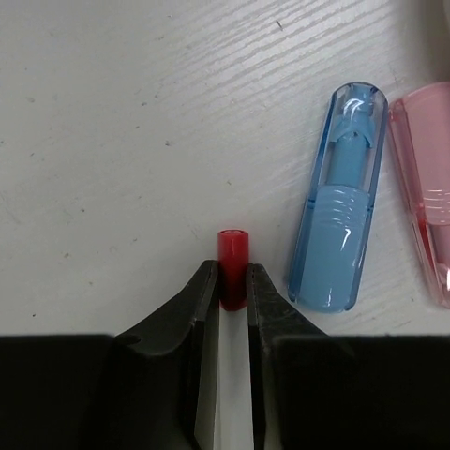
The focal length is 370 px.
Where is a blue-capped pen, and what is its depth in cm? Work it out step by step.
Location: (326, 267)
Opposite edges: (318, 311), (360, 83)
Apparent span = √((360 - 318)² + (311 - 83)²) = 232 px
Physical span ≈ 8.3 cm
Depth = focal length × physical span / apparent span = 370 × 8.3 / 232 = 13.2 cm
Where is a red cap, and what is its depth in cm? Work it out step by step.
Location: (232, 241)
Opposite edges: (233, 230), (233, 310)
Apparent span = 310 - 230 = 80 px
Physical span ≈ 3.1 cm
Depth = focal length × physical span / apparent span = 370 × 3.1 / 80 = 14.3 cm
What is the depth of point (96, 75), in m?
0.14
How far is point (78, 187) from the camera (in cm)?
14.7
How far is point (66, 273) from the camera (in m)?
0.15
